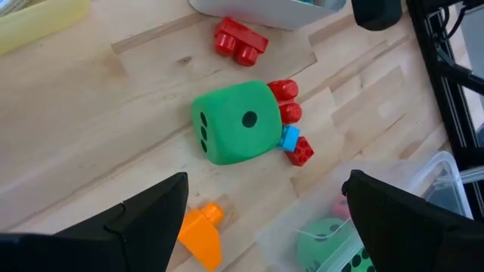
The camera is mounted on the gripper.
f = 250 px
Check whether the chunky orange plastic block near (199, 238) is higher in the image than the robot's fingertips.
No.
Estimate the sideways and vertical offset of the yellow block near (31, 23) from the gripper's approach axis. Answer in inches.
Aligning the claw with the yellow block near (31, 23) in gripper coordinates takes 7.8 inches left and 3.0 inches up.
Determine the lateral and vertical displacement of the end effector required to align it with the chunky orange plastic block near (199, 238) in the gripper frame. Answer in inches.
It's 2.4 inches left and 5.8 inches down in the gripper's frame.
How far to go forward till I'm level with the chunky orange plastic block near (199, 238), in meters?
0.125 meters.
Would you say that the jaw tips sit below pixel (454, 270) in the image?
No.
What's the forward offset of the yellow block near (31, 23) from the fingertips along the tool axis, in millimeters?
About 140 millimeters, forward only.
